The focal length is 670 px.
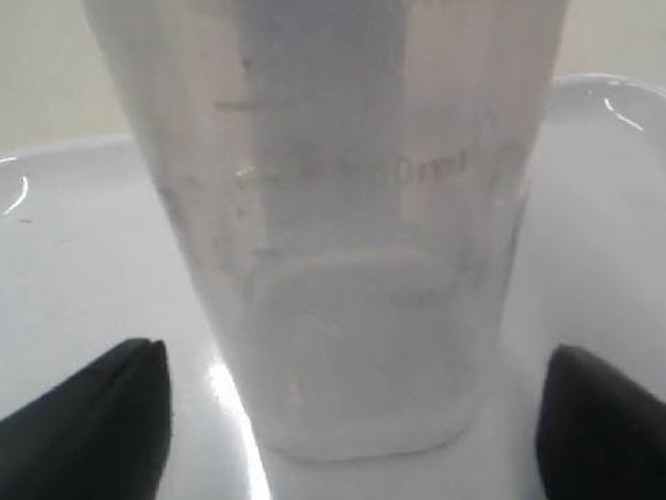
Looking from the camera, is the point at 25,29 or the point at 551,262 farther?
the point at 25,29

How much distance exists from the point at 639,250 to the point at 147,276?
0.145 m

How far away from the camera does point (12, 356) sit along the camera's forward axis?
18.8cm

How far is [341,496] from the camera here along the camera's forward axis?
15.1 cm

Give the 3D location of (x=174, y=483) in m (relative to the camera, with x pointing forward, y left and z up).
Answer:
(0.159, 0.037, -0.054)

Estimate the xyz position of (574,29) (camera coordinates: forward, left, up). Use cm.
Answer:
(27.5, -10.0, 9.2)

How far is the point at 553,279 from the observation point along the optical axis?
7.31 inches

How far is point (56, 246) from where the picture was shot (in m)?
0.217

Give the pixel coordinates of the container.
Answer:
(354,219)

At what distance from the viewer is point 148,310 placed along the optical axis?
0.195m

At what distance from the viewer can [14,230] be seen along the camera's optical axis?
22.3 cm

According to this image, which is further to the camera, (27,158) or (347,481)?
(27,158)

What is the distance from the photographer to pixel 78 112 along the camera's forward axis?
27.0cm

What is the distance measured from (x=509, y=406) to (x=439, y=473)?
0.024 metres

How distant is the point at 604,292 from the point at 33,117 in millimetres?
222

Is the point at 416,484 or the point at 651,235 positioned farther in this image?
the point at 651,235

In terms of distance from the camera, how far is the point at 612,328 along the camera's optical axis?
173 millimetres

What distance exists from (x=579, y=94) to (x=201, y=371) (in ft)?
0.544
